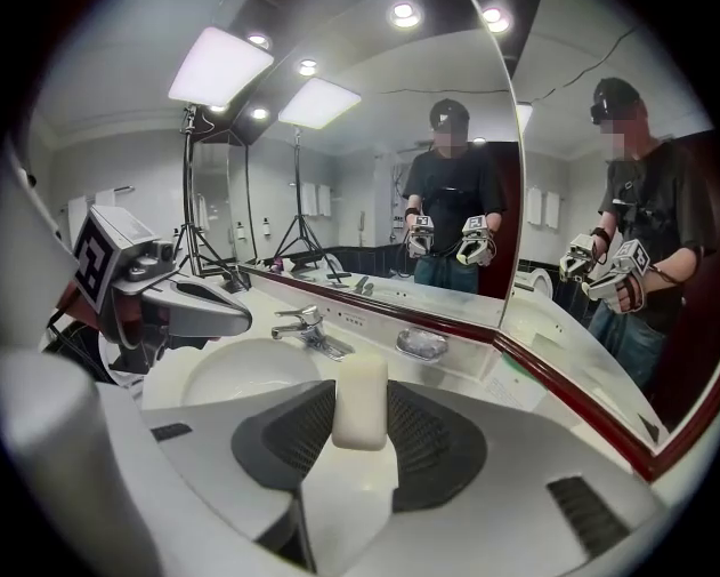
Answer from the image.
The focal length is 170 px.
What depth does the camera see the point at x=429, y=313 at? Approximately 36.6 cm.
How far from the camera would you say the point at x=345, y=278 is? 114.3 cm, roughly.
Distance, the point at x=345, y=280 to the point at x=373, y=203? Approximately 126.0 cm.
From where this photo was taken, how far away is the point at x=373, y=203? Depth: 189.5 cm.
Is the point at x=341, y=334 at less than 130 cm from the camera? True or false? true
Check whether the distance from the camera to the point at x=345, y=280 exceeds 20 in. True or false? true
